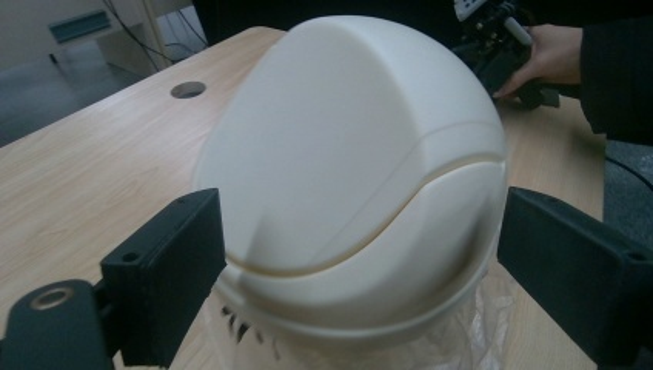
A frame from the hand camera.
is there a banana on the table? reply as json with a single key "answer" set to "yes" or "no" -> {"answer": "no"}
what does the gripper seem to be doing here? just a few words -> gripping or handling a rounded plastic object
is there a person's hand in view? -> yes, a hand is visible at the upper right.
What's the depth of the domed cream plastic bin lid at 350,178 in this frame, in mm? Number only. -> 115
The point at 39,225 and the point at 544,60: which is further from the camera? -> point at 544,60
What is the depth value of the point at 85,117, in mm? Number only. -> 431
